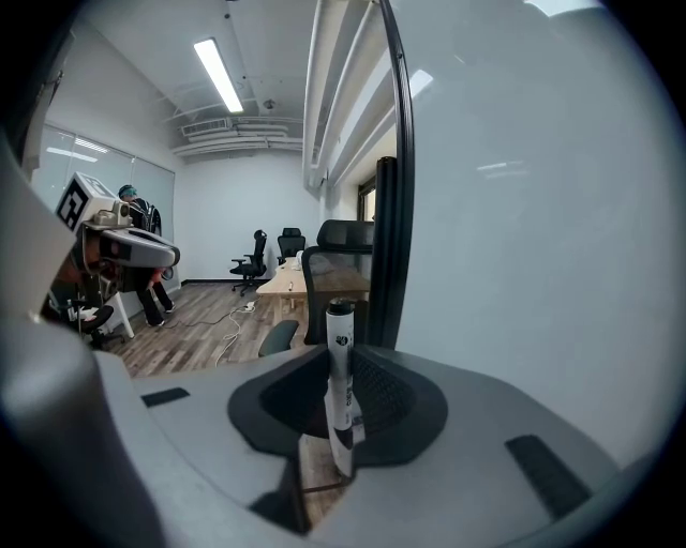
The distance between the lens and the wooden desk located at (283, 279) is 1127 millimeters.
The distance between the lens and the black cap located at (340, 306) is 100 millimeters.
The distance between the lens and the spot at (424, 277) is 102 millimeters.
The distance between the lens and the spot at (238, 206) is 2536 millimeters.
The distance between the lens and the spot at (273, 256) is 2860 millimeters.
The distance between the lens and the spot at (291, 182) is 2664 millimeters.
